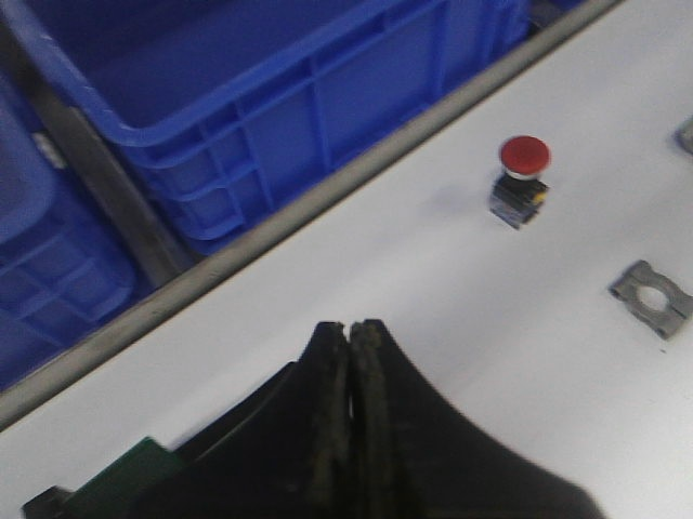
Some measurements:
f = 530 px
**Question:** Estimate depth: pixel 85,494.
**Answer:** 0.298 meters

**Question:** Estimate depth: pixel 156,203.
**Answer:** 0.477 meters

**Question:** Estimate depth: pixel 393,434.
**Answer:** 0.074 meters

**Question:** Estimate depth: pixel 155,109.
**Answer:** 0.550 meters

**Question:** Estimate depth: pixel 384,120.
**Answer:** 0.499 meters

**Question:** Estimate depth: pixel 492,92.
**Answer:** 0.570 meters

